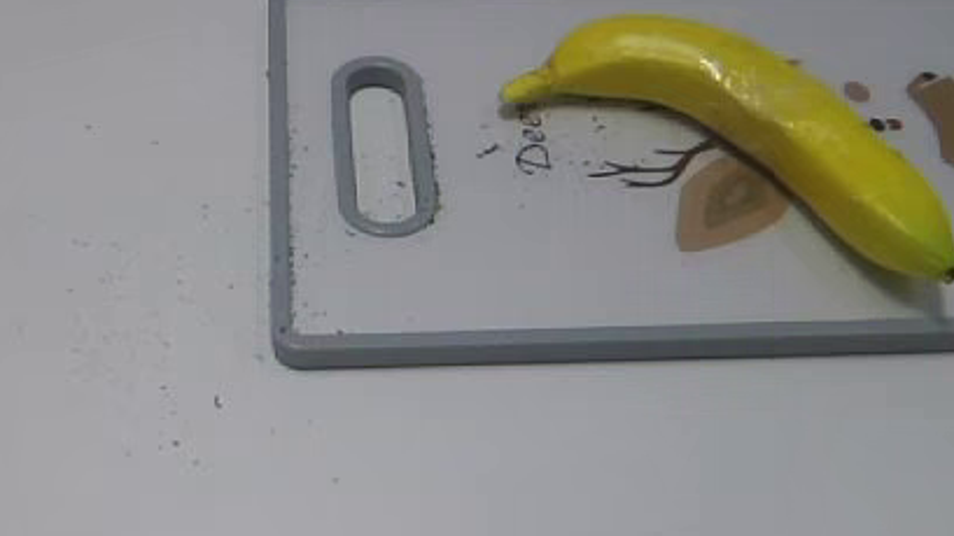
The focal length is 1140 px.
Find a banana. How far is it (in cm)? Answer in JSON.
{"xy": [761, 115], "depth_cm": 45.1}
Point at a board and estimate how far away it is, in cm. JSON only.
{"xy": [584, 346], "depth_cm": 41.4}
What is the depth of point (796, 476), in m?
0.381
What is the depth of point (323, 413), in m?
0.404
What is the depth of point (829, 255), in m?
0.438
